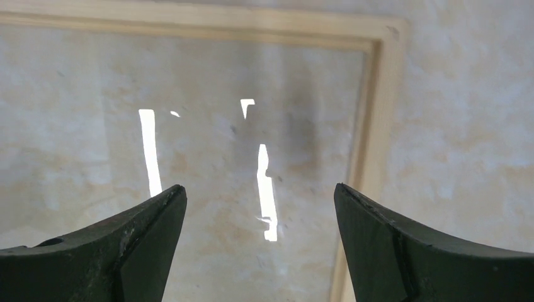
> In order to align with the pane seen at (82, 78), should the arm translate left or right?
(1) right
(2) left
(2) left
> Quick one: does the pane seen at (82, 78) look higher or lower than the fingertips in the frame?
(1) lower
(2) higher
(2) higher
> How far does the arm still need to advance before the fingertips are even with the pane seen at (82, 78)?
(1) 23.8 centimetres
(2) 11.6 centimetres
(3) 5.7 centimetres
(2) 11.6 centimetres
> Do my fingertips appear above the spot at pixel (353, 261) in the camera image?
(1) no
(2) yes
(2) yes
